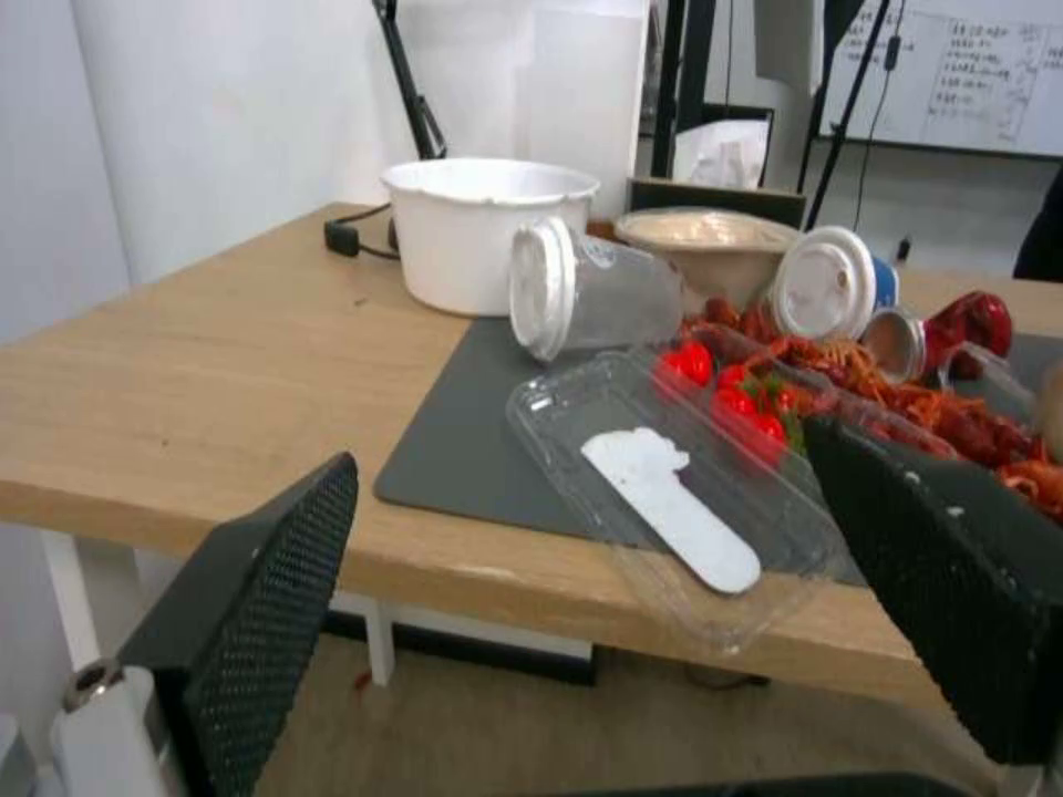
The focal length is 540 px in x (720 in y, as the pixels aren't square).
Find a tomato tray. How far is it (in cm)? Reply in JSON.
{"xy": [685, 488], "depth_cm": 30.9}
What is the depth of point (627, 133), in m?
0.746
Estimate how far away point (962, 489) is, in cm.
8.5
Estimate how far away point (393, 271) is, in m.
0.614
